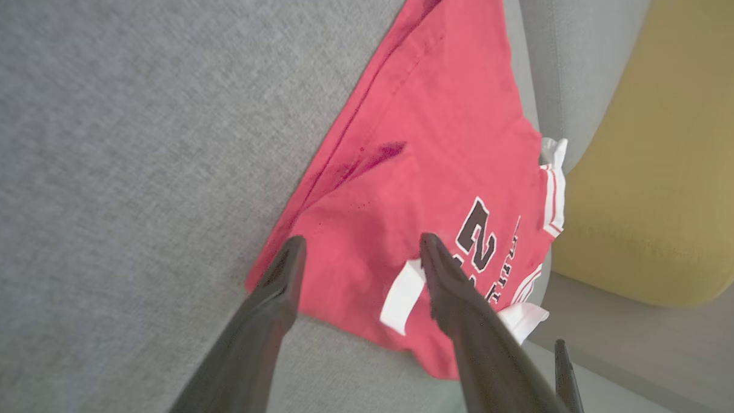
So which is further, the yellow cushion at (659, 167) or the spot at (584, 344)? The spot at (584, 344).
So which is further, the garment at (434, 138) or the spot at (140, 251)? The garment at (434, 138).
So which is further, the spot at (456, 172) or the spot at (181, 133)? The spot at (456, 172).
So which is further, the spot at (323, 51) or the spot at (225, 107)? The spot at (323, 51).
More than 100 centimeters between the camera and the spot at (677, 275)? Write 1 for yes and 0 for no. 0
What's the as-the-crow-flies distance from the garment at (434, 138) to the yellow cushion at (659, 167)? Approx. 76.6 centimeters.
